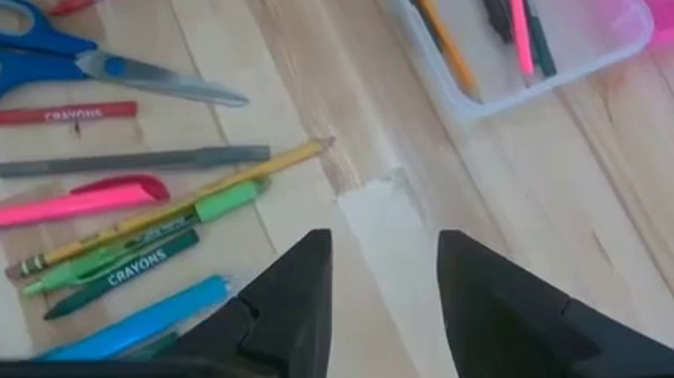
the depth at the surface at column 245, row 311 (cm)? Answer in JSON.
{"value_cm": 7.2}

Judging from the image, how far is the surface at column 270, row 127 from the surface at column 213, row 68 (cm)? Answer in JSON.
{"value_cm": 5.1}

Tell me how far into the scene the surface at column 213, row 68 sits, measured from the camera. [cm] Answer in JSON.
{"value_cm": 32.3}

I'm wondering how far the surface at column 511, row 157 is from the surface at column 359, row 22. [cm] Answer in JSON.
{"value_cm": 12.7}

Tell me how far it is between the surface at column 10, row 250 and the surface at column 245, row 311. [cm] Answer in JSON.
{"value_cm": 27.4}

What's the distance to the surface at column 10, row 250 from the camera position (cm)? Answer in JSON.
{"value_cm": 29.0}

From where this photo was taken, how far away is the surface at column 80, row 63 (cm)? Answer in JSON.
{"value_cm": 31.1}

